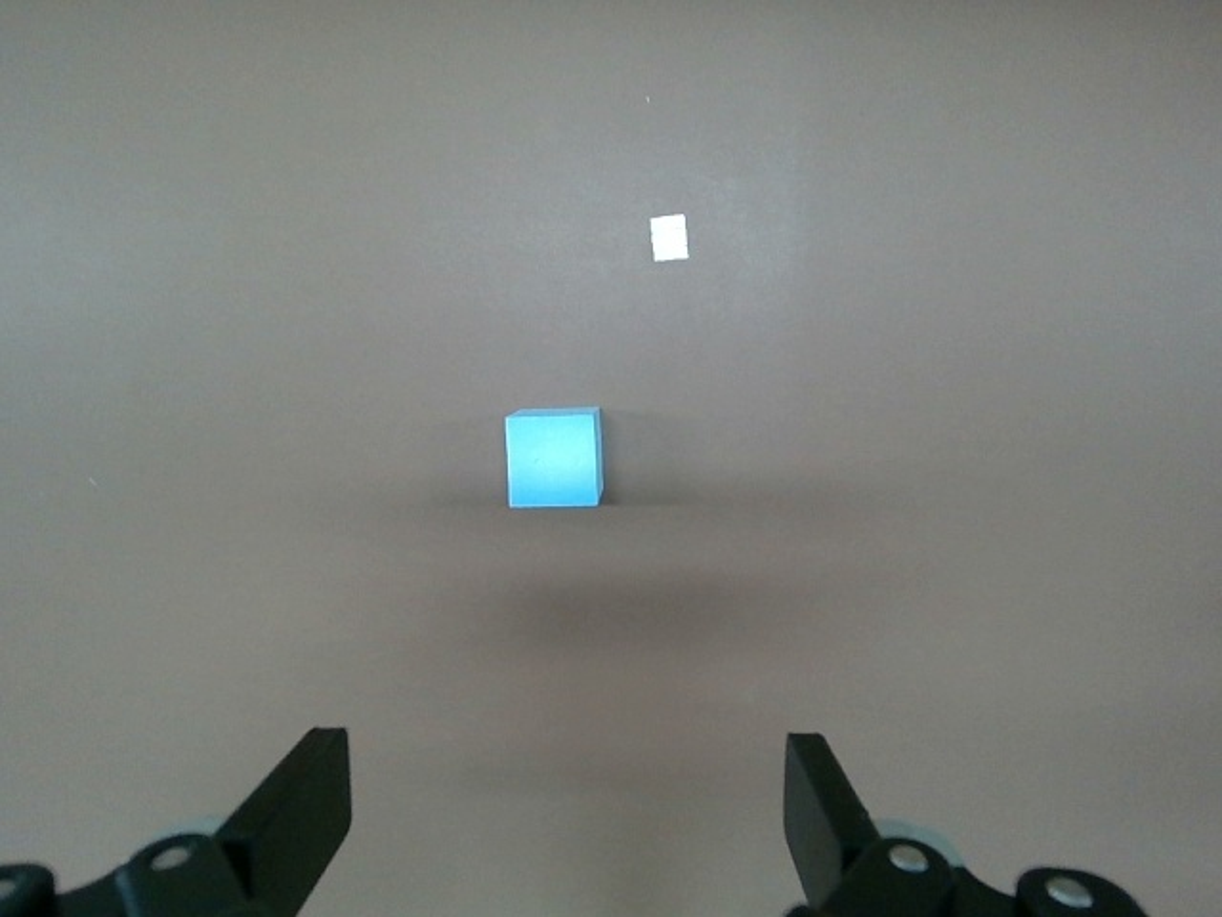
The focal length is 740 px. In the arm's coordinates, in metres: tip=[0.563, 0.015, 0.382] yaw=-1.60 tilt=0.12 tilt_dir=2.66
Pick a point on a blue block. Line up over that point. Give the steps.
Blue block: at (554, 444)
Going straight down, the gripper lands at: (629, 451)
Gap right in the picture ≈ -0.046 m
Gap up in the picture ≈ 0.016 m
Picture right, in the arm's axes = (cos(yaw), sin(yaw)) = (cos(-1.60), sin(-1.60)) = (-0.029, -1.000)
Picture up, in the arm's axes = (-sin(yaw), cos(yaw)) = (1.000, -0.029)
Move = gap right * picture right + gap up * picture up = -0.046 * (-0.029, -1.000) + 0.016 * (1.000, -0.029) = (0.017, 0.046) m
Target = tip + move = (0.563, 0.015) + (0.017, 0.046) = (0.580, 0.061) m
Distance to move = sqrt(0.017^2 + 0.046^2) = 0.049 m
Lined up already (within 0.02 m)? 0.049 >= 0.02, so no
